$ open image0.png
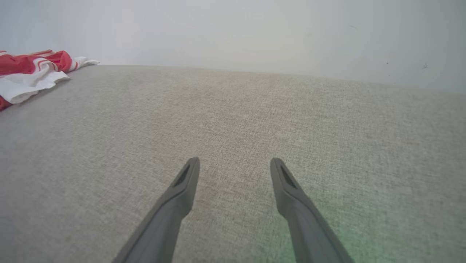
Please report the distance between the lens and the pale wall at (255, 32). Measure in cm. 40.0 centimeters
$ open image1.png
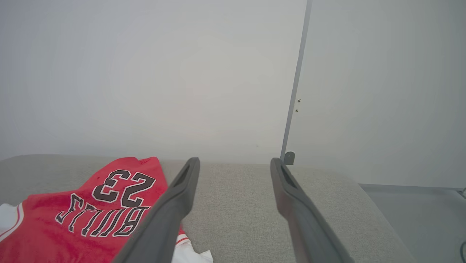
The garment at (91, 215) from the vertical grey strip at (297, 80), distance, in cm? 63.4 centimeters
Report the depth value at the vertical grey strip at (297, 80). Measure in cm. 59.1 centimeters
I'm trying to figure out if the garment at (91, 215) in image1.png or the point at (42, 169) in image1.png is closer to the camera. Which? the garment at (91, 215) in image1.png
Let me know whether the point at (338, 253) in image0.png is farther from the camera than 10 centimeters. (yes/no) no
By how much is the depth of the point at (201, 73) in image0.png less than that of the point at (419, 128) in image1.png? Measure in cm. 39.7 centimeters
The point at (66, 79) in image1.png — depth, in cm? 58.0 centimeters
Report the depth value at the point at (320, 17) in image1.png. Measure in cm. 52.1 centimeters
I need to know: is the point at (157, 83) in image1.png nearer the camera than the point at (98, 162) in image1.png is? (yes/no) no
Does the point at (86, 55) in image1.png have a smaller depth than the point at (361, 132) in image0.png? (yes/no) no
